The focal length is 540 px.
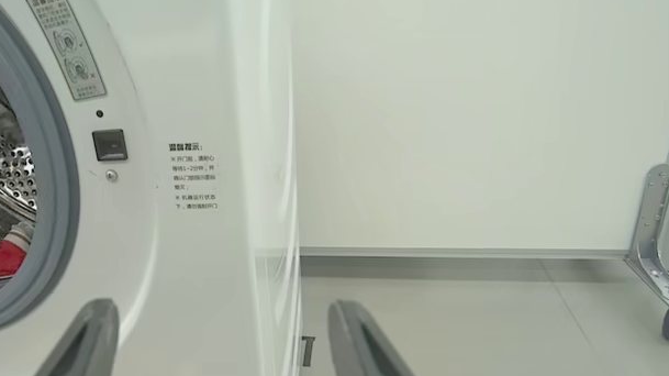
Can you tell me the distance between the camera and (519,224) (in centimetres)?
104.0

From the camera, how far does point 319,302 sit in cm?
101.3

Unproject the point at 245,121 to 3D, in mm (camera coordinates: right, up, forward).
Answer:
(-55, 41, 343)

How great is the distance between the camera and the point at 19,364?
413mm

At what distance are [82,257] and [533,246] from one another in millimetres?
860

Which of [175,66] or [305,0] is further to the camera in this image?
[305,0]

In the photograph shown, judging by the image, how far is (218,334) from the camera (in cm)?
38.8

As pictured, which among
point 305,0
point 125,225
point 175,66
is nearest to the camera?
point 175,66

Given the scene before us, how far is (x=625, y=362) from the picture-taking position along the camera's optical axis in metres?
0.895

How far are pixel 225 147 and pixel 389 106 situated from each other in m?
0.642

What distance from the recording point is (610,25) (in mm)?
918

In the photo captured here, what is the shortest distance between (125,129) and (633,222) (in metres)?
0.935

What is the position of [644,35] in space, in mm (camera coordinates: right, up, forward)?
(421, 203, 923)

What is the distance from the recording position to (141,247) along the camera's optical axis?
0.376 m

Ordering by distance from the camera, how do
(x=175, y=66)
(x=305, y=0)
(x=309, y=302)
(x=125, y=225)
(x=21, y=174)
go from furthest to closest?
(x=309, y=302) → (x=305, y=0) → (x=21, y=174) → (x=125, y=225) → (x=175, y=66)

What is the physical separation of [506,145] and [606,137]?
0.144 m

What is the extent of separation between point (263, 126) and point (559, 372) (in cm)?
67.7

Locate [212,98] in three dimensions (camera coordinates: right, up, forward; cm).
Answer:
(-7.3, 5.4, 33.1)

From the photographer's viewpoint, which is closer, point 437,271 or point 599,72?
point 599,72

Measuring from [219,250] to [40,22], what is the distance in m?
0.181

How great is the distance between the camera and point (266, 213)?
1.366 ft

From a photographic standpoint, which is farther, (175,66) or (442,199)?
(442,199)

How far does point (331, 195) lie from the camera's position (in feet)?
3.334
